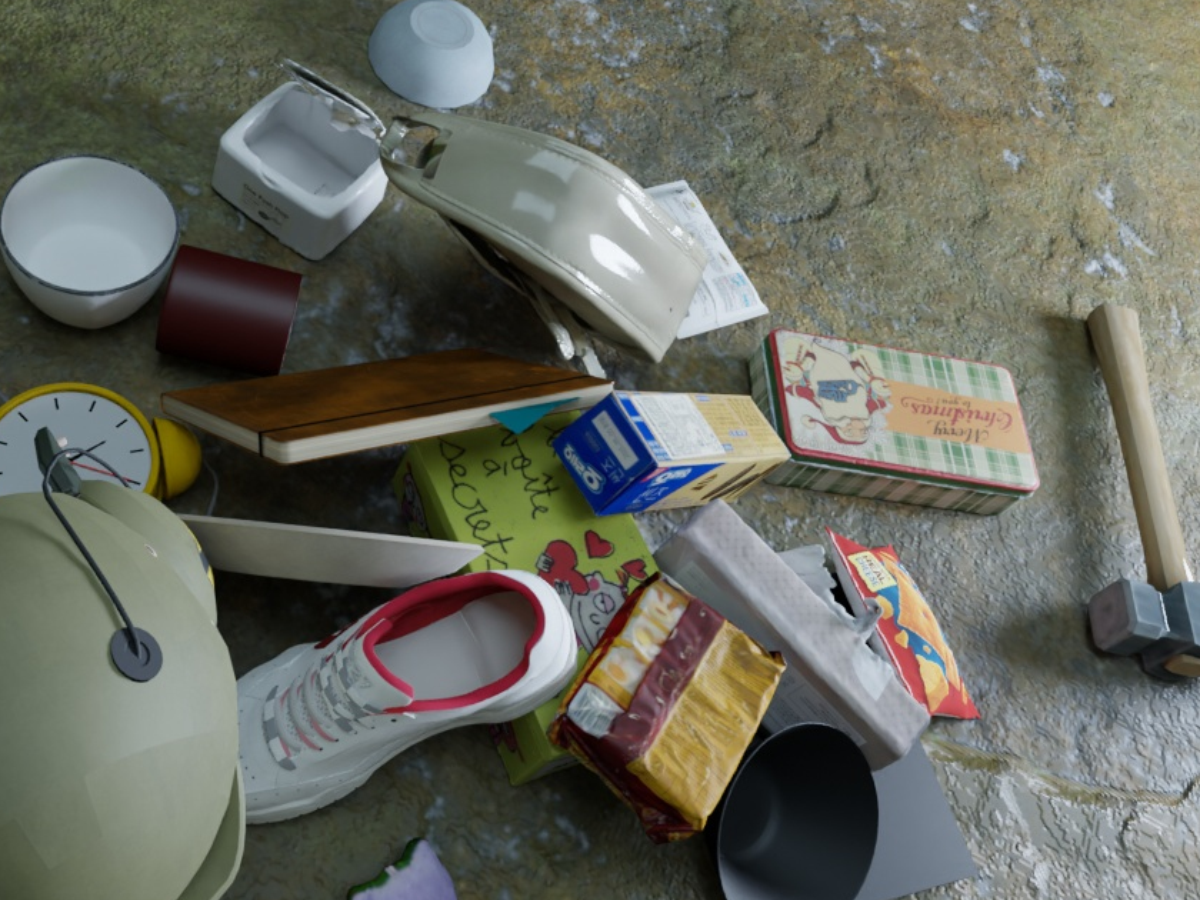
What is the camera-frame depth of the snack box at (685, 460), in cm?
84.8
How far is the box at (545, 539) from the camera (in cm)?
82.0
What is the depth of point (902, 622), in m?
0.840
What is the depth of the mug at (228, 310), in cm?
88.3
